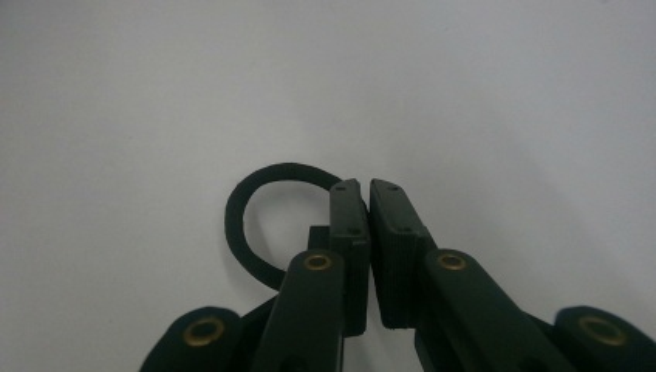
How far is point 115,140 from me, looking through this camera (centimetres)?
about 13.7 cm

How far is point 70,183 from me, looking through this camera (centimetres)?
about 13.0 cm

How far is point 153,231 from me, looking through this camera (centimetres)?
about 12.2 cm

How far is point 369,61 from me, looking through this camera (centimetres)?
about 14.8 cm

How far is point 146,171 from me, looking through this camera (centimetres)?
about 13.1 cm

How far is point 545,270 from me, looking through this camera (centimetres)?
about 11.3 cm

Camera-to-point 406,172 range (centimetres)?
about 12.7 cm

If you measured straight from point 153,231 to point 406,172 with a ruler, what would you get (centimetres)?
about 9.5 cm

